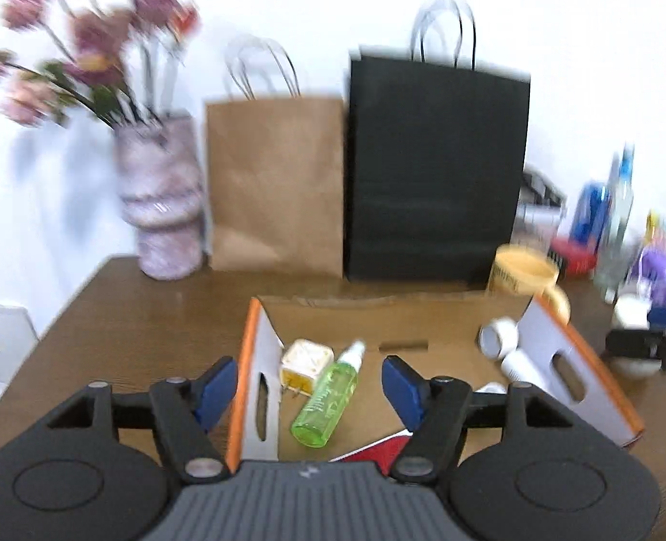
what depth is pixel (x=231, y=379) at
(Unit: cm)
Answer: 12.3 cm
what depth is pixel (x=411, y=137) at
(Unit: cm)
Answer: 44.6 cm
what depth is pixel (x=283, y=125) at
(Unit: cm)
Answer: 47.5 cm
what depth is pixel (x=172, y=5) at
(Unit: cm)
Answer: 27.7 cm
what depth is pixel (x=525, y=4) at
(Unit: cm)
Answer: 42.8 cm
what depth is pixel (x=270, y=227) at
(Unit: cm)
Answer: 52.9 cm
